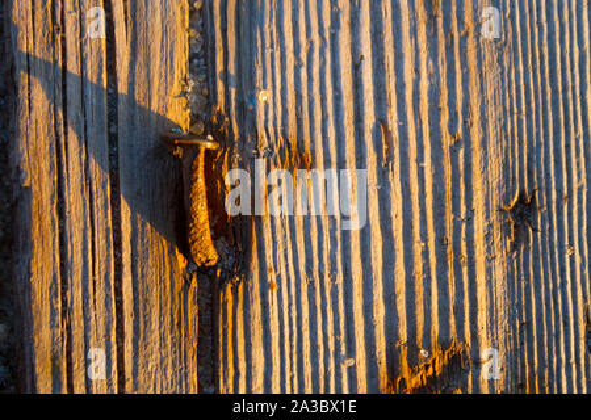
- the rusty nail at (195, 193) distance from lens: 19.8 cm
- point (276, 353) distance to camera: 20.6 cm
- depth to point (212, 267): 20.5 cm
